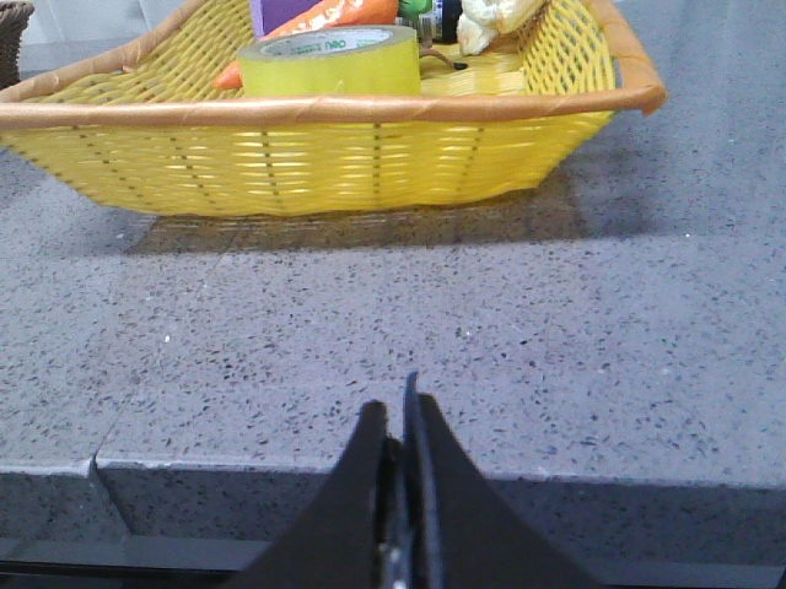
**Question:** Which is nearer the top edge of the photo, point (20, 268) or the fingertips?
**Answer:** point (20, 268)

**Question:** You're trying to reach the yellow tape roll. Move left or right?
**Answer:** left

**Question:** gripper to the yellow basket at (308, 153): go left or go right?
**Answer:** left

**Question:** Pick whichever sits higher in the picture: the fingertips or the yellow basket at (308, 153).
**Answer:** the yellow basket at (308, 153)

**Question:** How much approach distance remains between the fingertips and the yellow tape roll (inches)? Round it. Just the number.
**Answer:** 10

